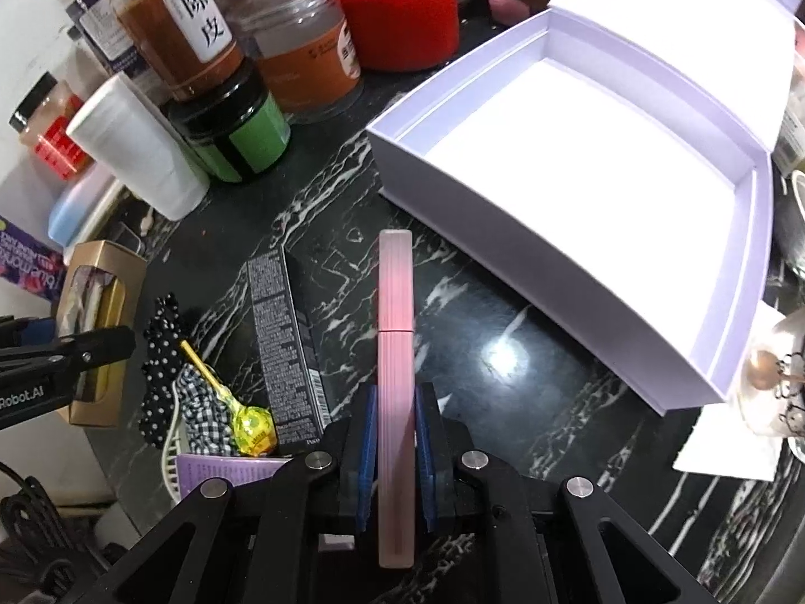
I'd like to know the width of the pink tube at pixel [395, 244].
1.2 centimeters
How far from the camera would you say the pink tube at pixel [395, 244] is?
12.9 centimeters
